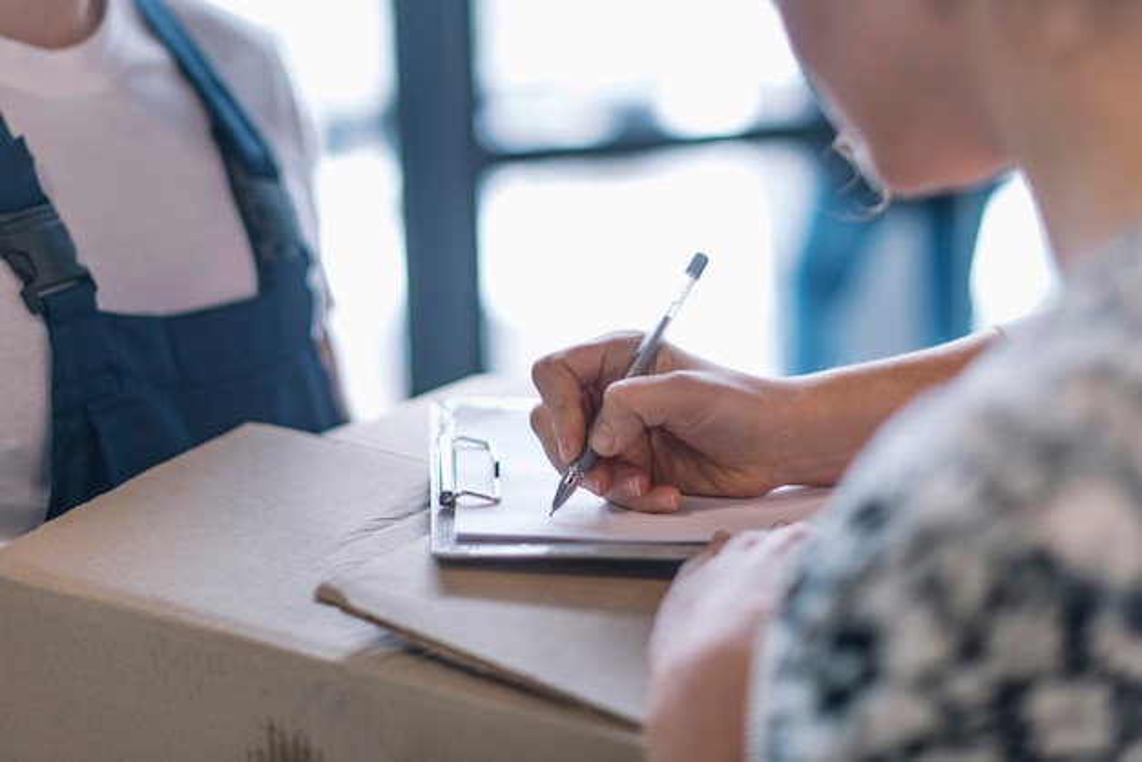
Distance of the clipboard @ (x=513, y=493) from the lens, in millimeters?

Roughly 992 millimeters

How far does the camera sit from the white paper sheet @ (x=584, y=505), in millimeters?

Roughly 985 millimeters

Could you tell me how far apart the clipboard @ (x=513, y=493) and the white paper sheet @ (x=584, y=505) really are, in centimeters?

Roughly 3.6 centimeters

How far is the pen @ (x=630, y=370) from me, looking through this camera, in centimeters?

Roughly 105.7 centimeters

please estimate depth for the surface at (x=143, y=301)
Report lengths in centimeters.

Roughly 117.3 centimeters

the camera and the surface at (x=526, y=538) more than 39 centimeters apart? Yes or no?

Yes

